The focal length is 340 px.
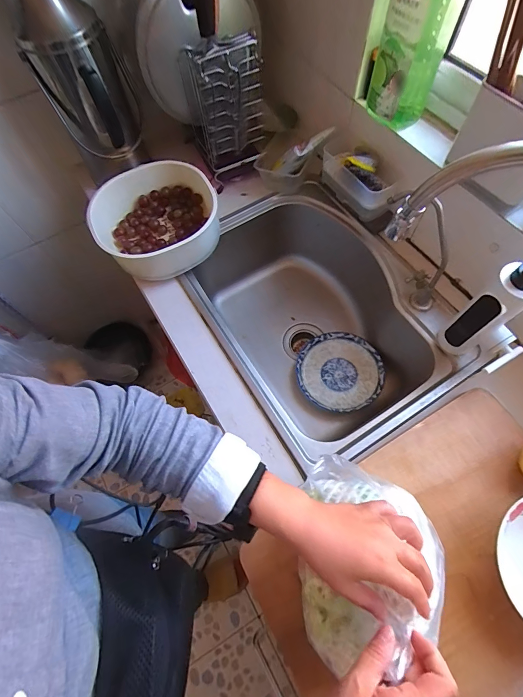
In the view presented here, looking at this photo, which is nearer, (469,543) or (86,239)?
(469,543)

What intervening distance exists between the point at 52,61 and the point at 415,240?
0.784 meters

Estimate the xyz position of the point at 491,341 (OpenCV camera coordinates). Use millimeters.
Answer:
(358, -11, 524)

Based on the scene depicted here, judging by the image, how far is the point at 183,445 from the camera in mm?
318

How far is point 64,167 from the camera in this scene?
2.949ft

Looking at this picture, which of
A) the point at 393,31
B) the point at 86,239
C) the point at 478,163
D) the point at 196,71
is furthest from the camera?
the point at 86,239

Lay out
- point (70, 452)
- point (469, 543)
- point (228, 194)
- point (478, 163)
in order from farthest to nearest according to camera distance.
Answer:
1. point (228, 194)
2. point (469, 543)
3. point (478, 163)
4. point (70, 452)

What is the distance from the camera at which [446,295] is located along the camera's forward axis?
66.6cm

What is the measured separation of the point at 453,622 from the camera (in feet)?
1.459

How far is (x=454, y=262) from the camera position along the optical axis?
70.7 cm

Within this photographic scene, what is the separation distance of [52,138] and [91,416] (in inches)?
34.31

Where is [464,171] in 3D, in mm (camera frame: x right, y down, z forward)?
(197, -171, 325)

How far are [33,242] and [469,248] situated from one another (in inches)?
46.63

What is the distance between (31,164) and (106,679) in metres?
1.067

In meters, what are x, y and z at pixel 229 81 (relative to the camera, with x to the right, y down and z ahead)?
(-0.061, -0.502, 0.632)

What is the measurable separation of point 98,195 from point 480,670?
0.991 metres

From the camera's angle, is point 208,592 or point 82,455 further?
point 208,592

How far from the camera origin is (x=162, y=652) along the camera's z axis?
0.313 m

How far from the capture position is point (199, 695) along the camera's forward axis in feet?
3.328

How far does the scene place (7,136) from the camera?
0.794 m

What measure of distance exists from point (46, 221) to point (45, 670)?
1.078 metres

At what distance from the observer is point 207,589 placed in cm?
111.8

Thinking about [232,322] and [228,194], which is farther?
[232,322]
